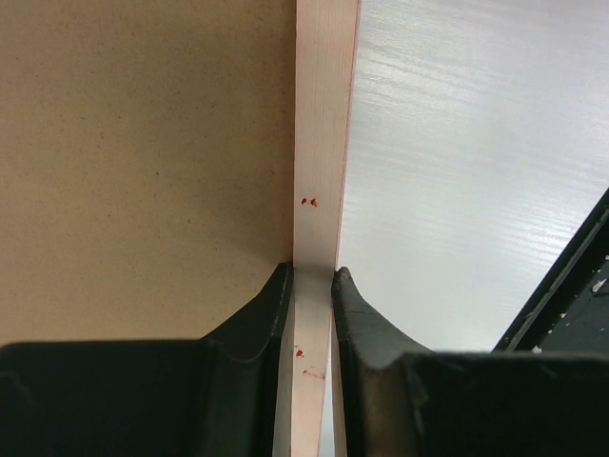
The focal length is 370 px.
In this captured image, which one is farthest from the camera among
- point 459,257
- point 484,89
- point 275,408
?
point 459,257

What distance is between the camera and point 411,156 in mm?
183

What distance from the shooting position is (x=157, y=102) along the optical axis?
15.0cm

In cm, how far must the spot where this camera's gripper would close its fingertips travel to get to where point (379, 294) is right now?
9.6

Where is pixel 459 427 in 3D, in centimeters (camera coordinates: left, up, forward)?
(-1.2, -1.6, 2.9)

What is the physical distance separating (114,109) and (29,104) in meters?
0.035

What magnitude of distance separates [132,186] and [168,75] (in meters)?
0.056

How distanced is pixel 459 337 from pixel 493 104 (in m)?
0.158

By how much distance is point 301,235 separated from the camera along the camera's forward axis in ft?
0.425

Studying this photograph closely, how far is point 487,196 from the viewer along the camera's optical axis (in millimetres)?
196

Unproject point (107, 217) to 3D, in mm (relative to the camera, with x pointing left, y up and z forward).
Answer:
(99, 6, 181)

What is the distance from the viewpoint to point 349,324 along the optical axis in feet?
0.287

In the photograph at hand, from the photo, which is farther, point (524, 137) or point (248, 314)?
point (524, 137)

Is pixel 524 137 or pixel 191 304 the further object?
pixel 191 304

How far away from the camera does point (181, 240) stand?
184 mm

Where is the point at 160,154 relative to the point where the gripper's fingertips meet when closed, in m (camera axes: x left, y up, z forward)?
(0.066, 0.052, 0.013)

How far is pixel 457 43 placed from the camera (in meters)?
0.156

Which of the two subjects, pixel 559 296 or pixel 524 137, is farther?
pixel 559 296

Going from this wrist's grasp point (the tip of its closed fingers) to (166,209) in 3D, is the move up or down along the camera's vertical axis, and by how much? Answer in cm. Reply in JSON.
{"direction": "up", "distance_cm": 2.8}

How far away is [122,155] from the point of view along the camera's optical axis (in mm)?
164

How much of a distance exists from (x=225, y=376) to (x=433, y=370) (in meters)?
0.024

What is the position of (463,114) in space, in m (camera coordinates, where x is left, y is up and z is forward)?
(-0.072, 0.053, 0.172)

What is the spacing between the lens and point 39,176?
17.1 centimetres

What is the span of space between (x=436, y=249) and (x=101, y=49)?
0.616 feet

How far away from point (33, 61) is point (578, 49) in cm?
22.3

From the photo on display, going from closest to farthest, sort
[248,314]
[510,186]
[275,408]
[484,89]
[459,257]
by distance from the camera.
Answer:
[275,408]
[248,314]
[484,89]
[510,186]
[459,257]

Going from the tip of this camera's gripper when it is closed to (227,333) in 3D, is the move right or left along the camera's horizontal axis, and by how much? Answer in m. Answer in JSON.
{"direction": "left", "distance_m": 0.019}
